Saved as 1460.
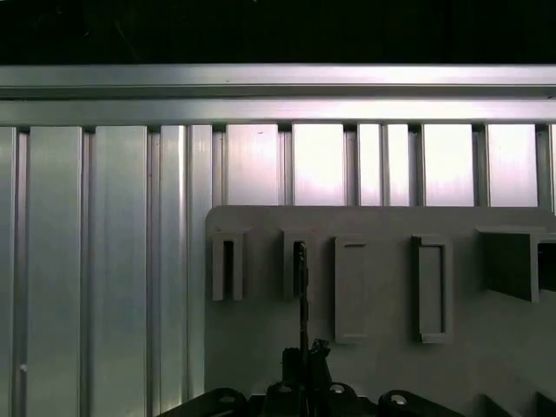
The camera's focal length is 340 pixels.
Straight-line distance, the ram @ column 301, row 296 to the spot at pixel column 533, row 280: 113 mm.
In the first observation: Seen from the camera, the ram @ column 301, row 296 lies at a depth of 148 mm.
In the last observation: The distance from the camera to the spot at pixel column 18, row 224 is 204 mm.
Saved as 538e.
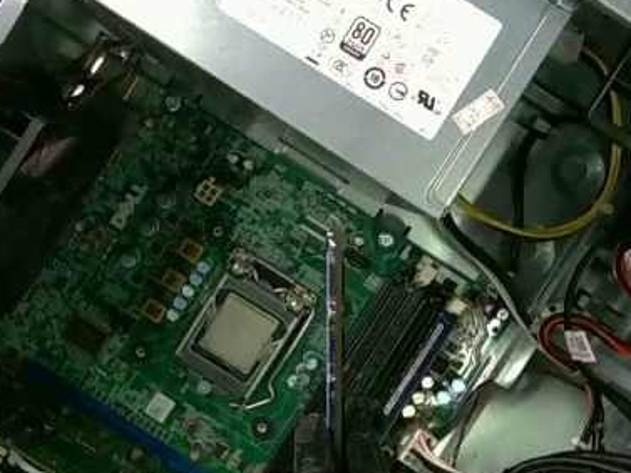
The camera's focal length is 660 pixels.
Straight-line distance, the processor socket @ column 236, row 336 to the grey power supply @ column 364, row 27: 193 mm.
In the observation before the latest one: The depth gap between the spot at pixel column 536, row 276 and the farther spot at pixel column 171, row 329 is 40 mm.
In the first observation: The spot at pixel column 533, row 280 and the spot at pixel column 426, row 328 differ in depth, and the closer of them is the spot at pixel column 533, row 280.
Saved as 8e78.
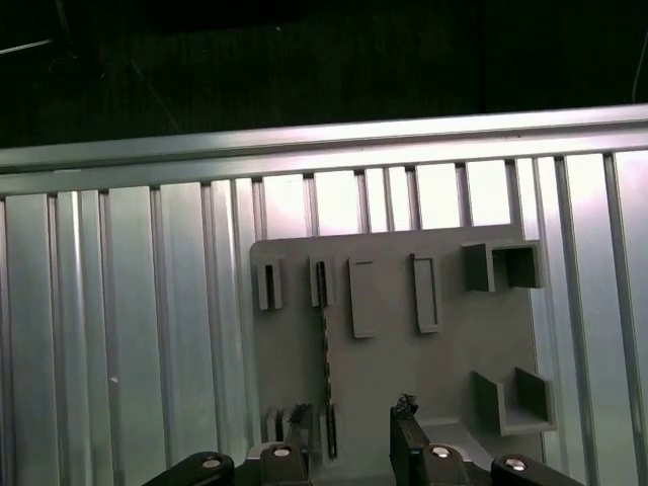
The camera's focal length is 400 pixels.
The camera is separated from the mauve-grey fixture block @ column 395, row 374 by 298 mm.
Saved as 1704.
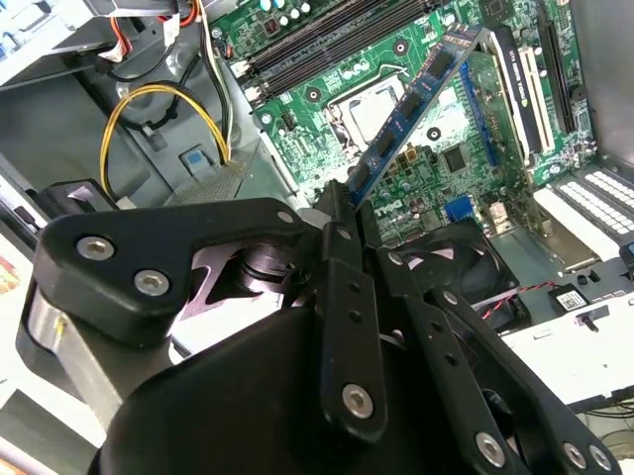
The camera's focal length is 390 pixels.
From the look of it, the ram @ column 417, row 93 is 150 mm from the camera.
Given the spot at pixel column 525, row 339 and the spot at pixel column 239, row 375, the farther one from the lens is the spot at pixel column 525, row 339.
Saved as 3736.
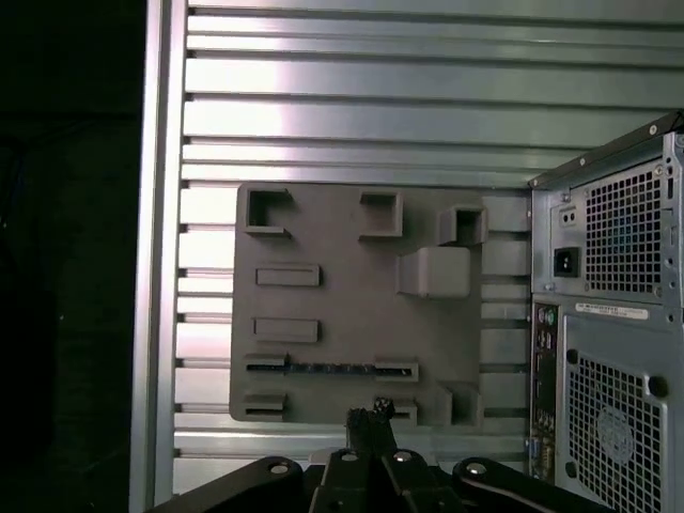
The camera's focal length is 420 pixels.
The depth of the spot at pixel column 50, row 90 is 1177 mm.
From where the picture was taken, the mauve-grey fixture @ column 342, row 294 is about 369 mm away.
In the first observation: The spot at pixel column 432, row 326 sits 189 mm from the camera.
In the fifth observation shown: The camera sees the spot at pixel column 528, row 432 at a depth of 376 mm.
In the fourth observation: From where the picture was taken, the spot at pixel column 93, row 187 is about 205 mm away.
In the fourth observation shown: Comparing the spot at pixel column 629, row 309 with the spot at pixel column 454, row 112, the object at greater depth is the spot at pixel column 454, row 112.
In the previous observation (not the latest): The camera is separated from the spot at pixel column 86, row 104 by 305 mm.
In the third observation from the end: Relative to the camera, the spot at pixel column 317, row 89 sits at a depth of 1117 mm.
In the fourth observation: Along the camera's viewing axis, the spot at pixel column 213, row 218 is 96 mm out.
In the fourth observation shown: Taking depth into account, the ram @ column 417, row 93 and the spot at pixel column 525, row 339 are 167 mm apart.
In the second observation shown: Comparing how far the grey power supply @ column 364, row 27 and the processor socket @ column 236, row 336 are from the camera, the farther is the processor socket.
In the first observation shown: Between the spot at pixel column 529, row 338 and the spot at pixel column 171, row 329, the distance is 211 mm.
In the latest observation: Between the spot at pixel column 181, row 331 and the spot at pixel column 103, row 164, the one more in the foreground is the spot at pixel column 181, row 331.
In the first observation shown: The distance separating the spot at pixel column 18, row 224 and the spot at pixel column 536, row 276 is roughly 283 mm.
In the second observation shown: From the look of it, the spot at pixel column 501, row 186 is 358 mm from the camera.
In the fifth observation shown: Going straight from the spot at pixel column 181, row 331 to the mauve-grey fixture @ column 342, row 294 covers 147 mm.
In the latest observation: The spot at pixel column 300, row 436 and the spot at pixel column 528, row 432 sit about 204 mm from each other.
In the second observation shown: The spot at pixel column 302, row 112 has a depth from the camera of 202 mm.
